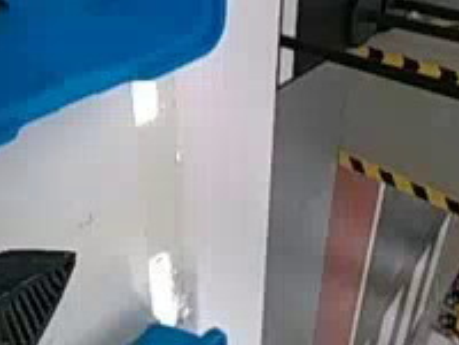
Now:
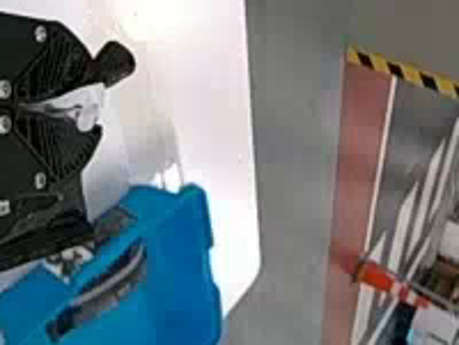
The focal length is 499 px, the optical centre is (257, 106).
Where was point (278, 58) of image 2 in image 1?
[273, 160]
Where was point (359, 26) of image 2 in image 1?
[352, 132]
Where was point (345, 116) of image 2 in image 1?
[334, 218]
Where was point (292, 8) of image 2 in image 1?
[290, 112]
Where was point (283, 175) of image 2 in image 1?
[269, 279]
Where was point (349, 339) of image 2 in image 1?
out of view
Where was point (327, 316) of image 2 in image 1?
out of view
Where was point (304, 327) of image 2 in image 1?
out of view
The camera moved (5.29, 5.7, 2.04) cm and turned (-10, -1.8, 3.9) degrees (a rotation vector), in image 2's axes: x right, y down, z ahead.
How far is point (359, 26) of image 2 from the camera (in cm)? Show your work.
Same point in image 1: (352, 132)
Lens distortion: small
With the camera's turn undone = (352, 132) rotated by (10, 1.8, -3.9) degrees = (368, 37)
Parallax in y = 37 - 26 = 11 px
Pixels from centre = 37 - 106 = -69 px
Depth = (focal length × move down - pixels from centre × move ahead) / parallax = (499 × 5.7 - (-69) × 2.04) / 11 = (2844.3 - (-140.76)) / 11 = 2985.06 / 11 = 271.4 cm
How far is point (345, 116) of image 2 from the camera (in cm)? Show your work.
Same point in image 1: (334, 218)
Lens distortion: small
With the camera's turn undone = (334, 218) rotated by (10, 1.8, -3.9) degrees = (353, 124)
Parallax in x = 353 - 345 = 8 px, too small to triangulate
Estimated depth ≈ 327.4 cm
